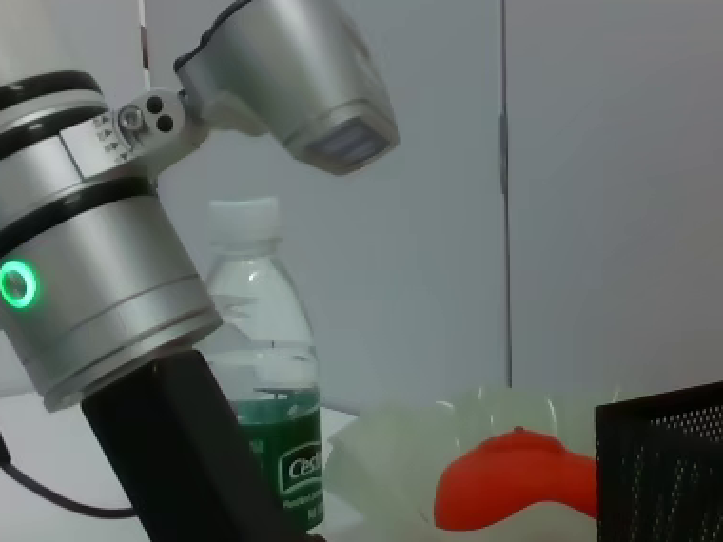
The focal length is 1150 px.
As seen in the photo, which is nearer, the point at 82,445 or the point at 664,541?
the point at 664,541

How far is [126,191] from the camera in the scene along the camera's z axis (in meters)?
0.33

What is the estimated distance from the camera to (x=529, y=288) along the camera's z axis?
69.6cm

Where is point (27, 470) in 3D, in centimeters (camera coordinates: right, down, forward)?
(-21.1, 12.6, 73.0)

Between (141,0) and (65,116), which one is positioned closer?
(65,116)

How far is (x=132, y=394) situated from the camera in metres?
0.32

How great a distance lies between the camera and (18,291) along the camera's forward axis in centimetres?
32.0

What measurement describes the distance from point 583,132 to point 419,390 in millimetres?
227

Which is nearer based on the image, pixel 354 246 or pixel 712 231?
pixel 712 231

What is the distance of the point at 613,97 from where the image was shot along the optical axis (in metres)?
0.63

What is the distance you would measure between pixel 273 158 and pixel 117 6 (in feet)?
0.69

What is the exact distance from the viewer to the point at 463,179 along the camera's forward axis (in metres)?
0.73

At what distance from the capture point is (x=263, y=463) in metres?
0.50

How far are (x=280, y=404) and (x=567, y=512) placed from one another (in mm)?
135

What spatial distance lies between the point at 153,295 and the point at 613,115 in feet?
1.25

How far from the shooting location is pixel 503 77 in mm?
692

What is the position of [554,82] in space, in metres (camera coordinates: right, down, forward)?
(0.110, -0.107, 0.661)

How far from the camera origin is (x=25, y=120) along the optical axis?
1.041 feet

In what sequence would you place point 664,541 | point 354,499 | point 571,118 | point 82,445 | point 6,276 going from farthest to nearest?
1. point 82,445
2. point 571,118
3. point 354,499
4. point 664,541
5. point 6,276

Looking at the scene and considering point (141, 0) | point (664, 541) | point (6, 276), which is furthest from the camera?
point (141, 0)

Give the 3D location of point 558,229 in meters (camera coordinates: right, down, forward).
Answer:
(0.115, -0.024, 0.673)

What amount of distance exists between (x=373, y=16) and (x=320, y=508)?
0.37 metres

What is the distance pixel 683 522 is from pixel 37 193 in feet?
0.72
